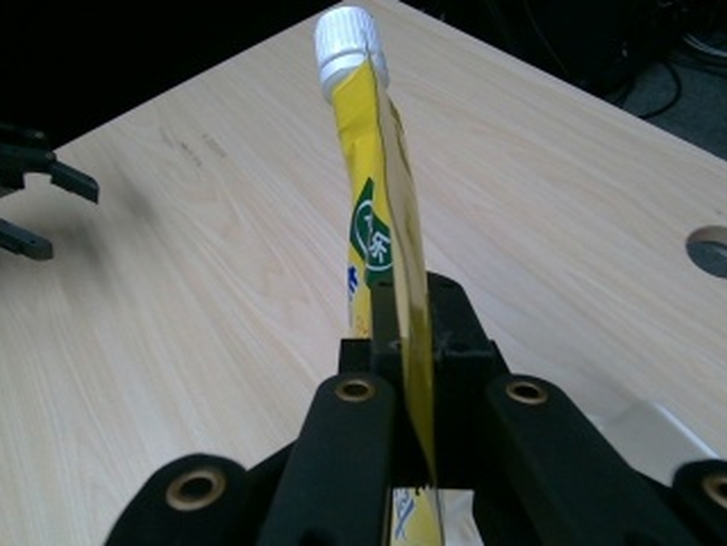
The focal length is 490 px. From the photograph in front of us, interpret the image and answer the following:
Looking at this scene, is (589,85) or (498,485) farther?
(589,85)

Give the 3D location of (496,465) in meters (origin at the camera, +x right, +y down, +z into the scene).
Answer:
(0.019, 0.028, 0.071)

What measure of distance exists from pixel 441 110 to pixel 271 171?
0.181m

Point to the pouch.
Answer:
(389,233)

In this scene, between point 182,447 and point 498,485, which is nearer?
point 498,485

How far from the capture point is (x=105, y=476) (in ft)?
1.082

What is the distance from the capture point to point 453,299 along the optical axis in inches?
3.80

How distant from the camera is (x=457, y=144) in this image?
464 millimetres

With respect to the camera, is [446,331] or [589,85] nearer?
[446,331]

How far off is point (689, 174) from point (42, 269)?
57.4cm

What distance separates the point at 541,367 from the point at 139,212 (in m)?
0.389

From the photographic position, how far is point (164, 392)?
360 mm

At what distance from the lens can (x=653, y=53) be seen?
1451 mm

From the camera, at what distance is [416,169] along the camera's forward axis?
45.3 cm

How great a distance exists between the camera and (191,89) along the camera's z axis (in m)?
0.593

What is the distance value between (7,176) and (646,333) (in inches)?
20.32

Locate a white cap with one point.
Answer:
(341,37)

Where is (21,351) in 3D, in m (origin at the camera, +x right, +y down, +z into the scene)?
(-0.282, 0.065, 0.403)

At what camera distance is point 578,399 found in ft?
1.017
